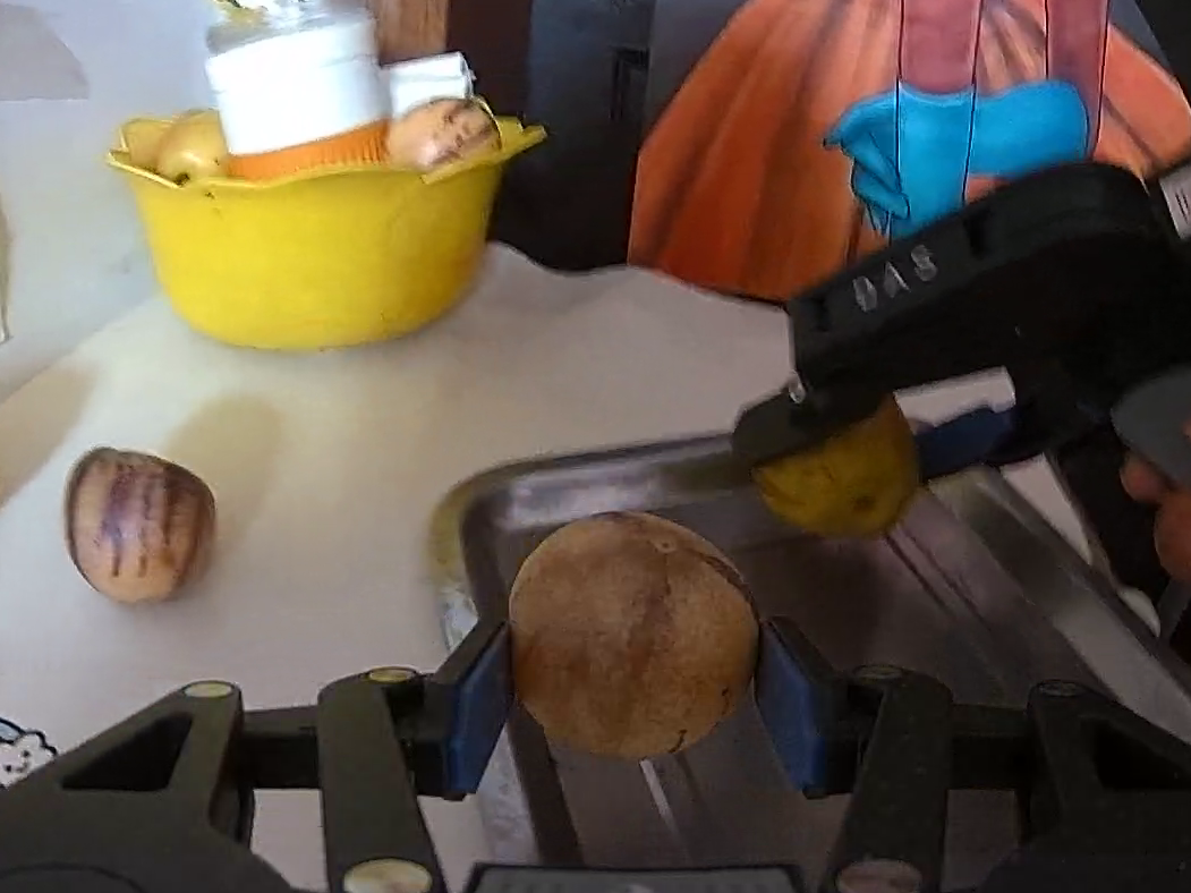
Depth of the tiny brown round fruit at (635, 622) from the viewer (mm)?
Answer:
132 millimeters
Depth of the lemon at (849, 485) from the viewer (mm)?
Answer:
235 millimeters
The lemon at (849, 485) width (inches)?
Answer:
1.7 inches
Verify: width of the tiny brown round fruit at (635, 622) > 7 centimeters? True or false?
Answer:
false
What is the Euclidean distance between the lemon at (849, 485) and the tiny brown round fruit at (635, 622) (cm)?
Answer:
12.1 centimeters
